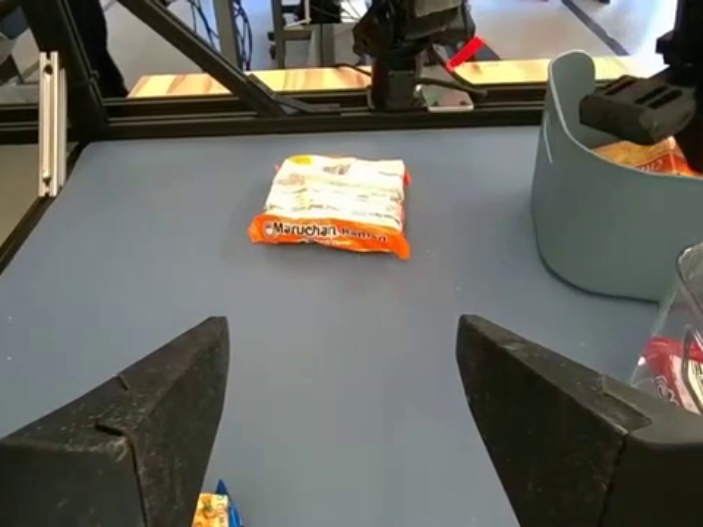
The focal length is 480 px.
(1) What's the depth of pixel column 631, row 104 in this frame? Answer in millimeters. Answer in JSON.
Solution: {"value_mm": 297}
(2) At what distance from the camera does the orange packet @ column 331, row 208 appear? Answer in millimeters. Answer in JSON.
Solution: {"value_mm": 386}
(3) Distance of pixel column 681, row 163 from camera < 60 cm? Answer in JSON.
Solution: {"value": true}
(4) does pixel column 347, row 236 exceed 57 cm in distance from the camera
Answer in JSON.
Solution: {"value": false}
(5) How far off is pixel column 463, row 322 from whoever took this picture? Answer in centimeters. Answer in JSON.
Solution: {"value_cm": 10.9}
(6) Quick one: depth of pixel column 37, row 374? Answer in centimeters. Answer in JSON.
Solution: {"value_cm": 31.1}
